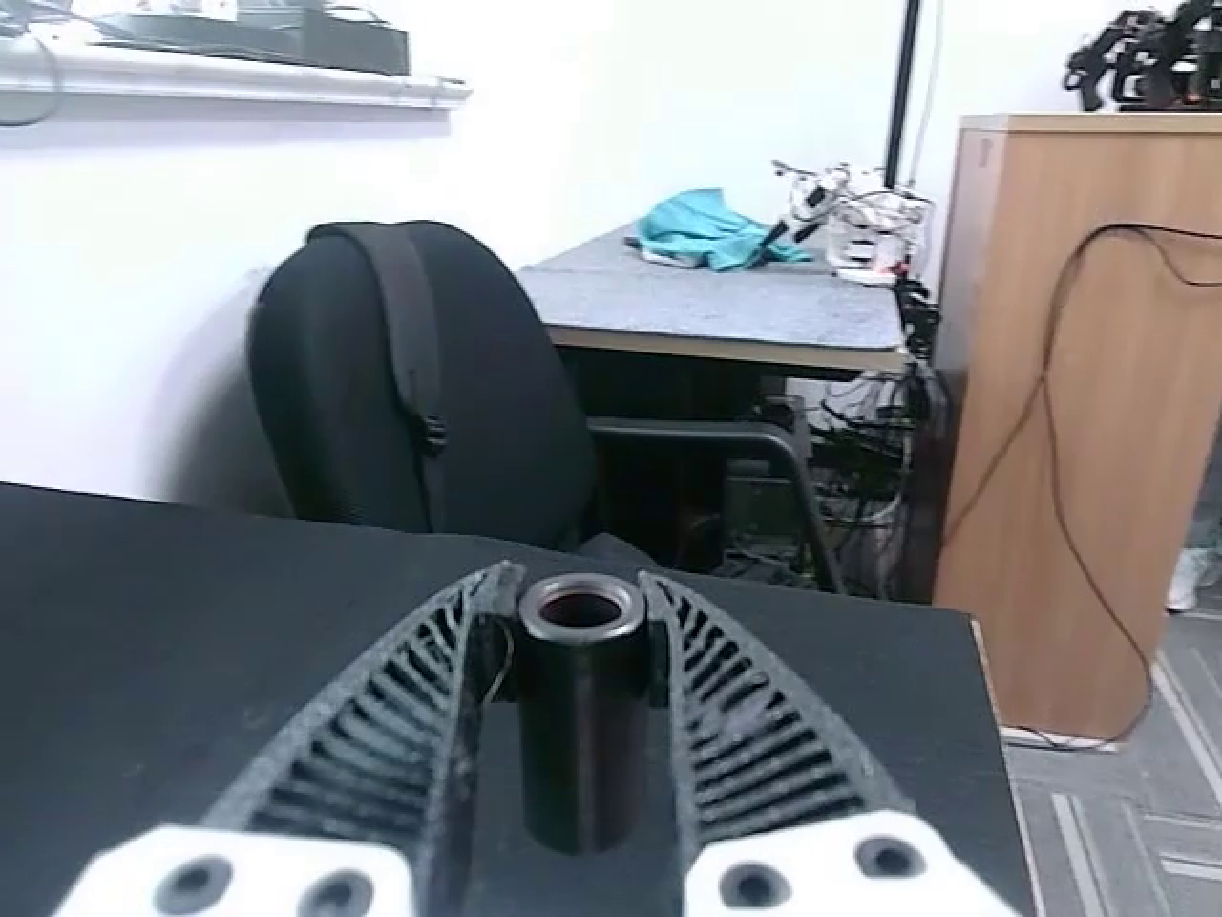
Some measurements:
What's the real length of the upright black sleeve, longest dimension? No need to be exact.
I make the upright black sleeve about 0.04 m.
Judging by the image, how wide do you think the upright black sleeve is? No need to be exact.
The upright black sleeve: about 0.02 m.
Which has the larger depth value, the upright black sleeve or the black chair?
the black chair
